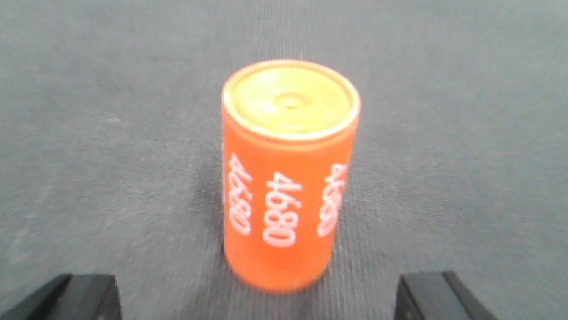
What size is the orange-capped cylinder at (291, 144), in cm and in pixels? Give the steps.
Real size ~ 8.4 cm
Endpoints: (291, 60), (291, 291)
Size in pixels = 291 - 60 = 231 px
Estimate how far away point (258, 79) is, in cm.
15.9
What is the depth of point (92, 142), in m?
0.250
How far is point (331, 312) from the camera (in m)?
0.190
